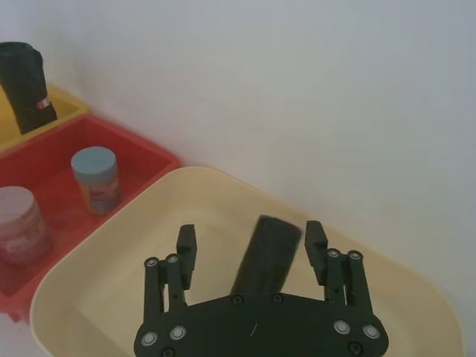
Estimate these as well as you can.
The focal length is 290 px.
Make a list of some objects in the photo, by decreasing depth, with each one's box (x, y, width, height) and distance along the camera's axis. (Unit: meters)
- yellow plastic bin: [0, 85, 89, 67], 0.440 m
- red plastic bin: [0, 115, 180, 207], 0.388 m
- jar with blue lid: [71, 147, 49, 67], 0.334 m
- beige plastic bin: [31, 167, 434, 190], 0.301 m
- jar with pink lid: [0, 187, 51, 78], 0.292 m

